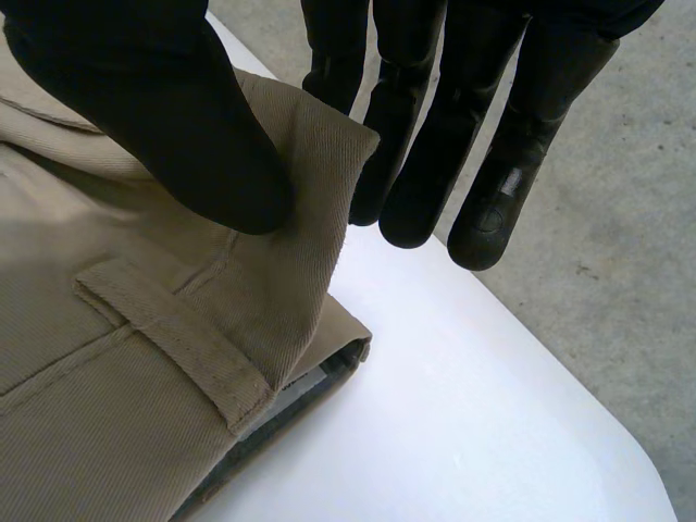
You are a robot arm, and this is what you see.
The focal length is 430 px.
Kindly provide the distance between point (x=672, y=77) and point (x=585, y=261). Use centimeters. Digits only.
22.5
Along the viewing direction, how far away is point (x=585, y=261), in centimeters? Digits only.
54.5
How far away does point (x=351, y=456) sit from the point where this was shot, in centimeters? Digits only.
20.7
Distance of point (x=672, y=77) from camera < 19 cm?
nope
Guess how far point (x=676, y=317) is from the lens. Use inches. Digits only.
20.3
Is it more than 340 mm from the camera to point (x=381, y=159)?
nope
